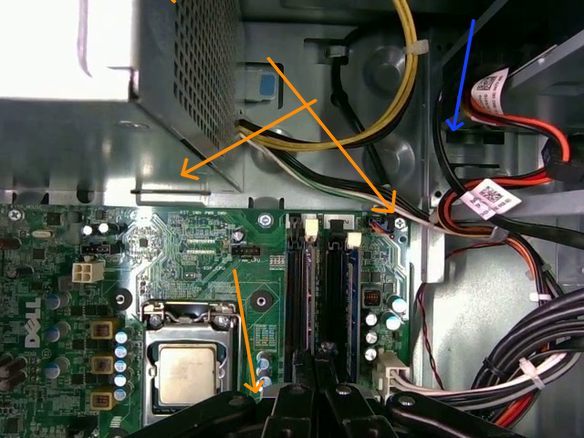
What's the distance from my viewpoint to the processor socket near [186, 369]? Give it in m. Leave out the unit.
0.188

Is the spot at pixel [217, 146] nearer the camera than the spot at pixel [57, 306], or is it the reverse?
spot at pixel [217, 146]

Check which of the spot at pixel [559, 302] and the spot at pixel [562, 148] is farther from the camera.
spot at pixel [559, 302]

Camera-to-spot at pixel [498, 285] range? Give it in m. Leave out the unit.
0.216

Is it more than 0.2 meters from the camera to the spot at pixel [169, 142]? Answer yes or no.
no

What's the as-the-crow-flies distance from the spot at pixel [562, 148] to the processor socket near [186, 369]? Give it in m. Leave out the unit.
0.191

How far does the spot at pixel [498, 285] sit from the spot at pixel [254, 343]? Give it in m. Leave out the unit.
0.149

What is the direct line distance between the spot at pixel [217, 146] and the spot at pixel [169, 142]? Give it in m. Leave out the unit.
0.042

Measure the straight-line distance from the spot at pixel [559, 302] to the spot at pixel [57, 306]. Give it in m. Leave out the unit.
0.234

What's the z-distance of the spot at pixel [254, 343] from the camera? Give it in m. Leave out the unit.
0.194

